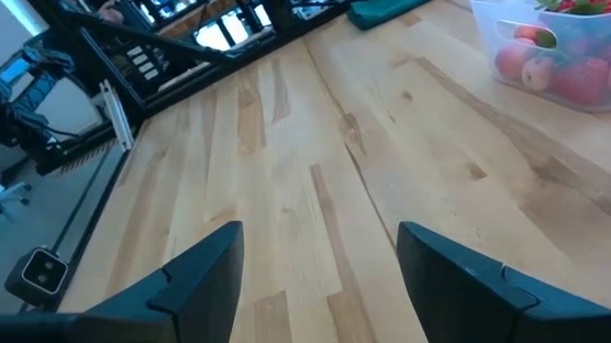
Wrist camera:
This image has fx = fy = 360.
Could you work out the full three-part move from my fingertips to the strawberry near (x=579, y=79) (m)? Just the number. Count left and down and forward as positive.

-0.198, -0.031, 0.176

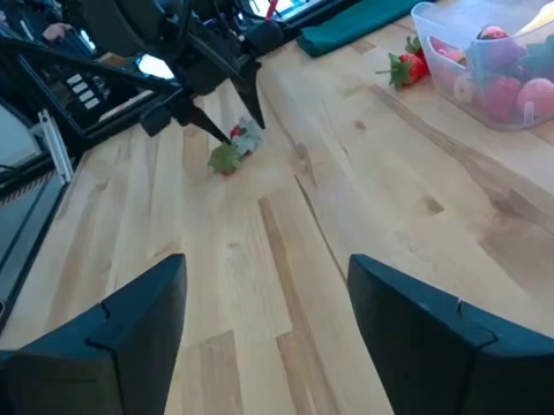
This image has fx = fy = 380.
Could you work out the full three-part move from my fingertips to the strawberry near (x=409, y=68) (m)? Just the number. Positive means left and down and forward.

-0.163, -0.055, 0.324

